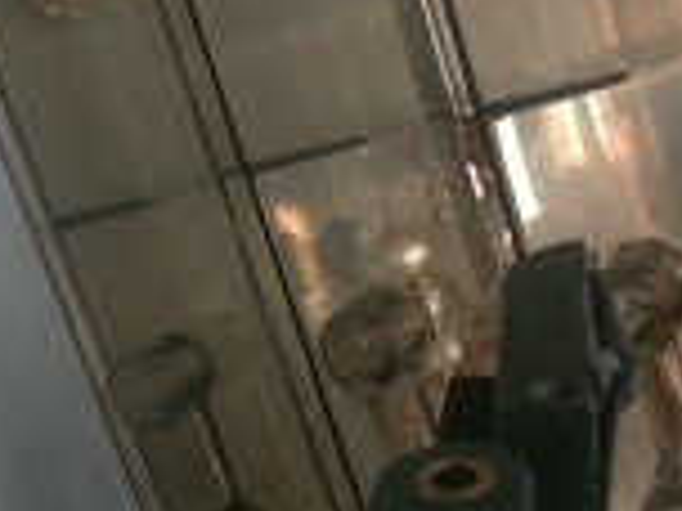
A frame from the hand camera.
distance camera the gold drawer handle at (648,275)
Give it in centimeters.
8.3 cm

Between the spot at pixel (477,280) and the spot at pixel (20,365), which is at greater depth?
the spot at pixel (20,365)

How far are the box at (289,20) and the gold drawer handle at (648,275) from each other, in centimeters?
4.3 cm

